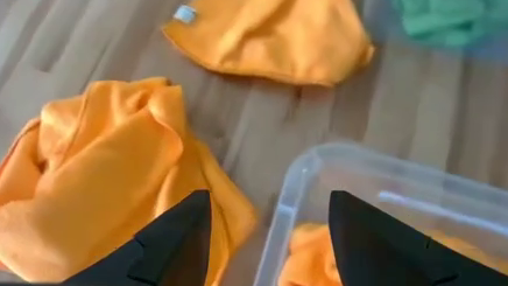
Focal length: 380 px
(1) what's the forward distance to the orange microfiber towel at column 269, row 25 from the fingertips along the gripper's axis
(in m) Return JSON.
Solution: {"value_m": 0.356}
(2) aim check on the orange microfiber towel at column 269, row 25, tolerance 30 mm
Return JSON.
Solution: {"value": false}
